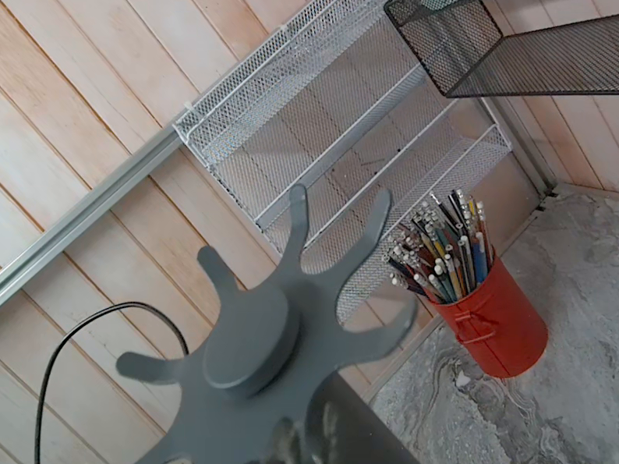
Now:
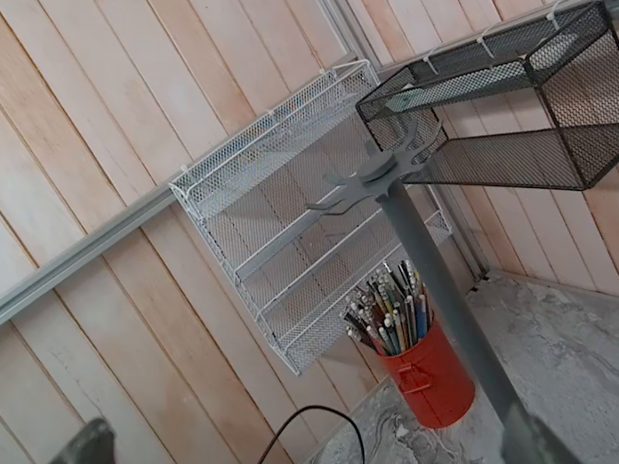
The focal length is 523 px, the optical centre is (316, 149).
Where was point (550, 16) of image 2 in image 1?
out of view
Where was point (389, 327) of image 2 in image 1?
[441, 275]
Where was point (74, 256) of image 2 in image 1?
[80, 215]
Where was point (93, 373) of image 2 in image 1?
[119, 335]
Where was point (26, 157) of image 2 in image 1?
[9, 110]
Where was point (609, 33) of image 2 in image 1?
out of view
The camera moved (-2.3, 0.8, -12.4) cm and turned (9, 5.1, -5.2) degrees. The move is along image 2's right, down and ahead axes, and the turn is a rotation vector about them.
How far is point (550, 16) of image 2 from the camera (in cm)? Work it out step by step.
Match in image 1: out of view, so can't triangulate
Depth by eye ≈ 53.8 cm
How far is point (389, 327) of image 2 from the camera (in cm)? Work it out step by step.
Match in image 1: (441, 275)
Lens distortion: small, but non-square pixels can throw off triangulation
Depth by eye ≈ 66.4 cm
